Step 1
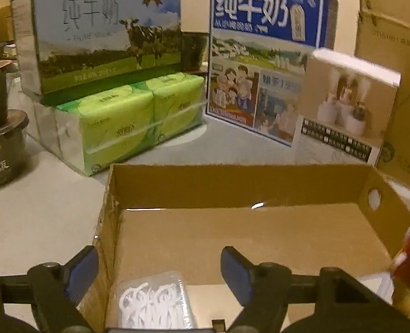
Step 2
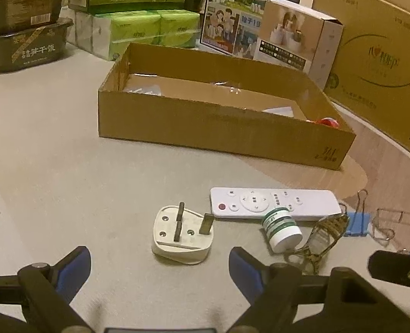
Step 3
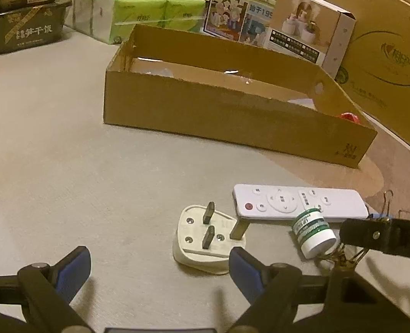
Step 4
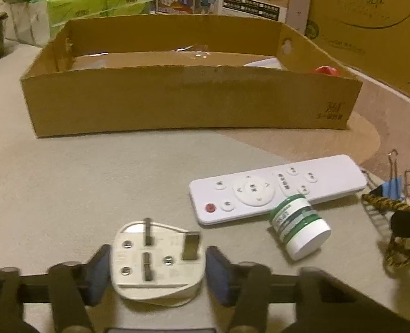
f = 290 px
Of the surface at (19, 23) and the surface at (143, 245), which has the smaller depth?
the surface at (143, 245)
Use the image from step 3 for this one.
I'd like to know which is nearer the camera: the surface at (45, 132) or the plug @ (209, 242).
the plug @ (209, 242)
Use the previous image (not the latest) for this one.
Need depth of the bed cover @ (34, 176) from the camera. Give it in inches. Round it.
around 9 inches
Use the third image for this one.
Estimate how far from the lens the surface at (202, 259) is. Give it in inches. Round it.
around 7 inches
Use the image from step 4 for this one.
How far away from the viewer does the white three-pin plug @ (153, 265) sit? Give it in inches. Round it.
around 5 inches
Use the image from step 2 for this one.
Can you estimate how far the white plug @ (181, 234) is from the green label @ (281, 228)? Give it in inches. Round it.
around 4 inches
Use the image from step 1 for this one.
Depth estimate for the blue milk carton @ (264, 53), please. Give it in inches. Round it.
around 19 inches
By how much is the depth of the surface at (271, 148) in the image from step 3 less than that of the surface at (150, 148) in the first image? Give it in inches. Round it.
5 inches
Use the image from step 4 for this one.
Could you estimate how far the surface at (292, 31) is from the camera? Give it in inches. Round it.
around 15 inches
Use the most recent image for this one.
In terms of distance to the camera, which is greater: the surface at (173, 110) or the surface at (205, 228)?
the surface at (173, 110)
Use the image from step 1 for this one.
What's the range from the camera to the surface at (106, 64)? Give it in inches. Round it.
around 16 inches
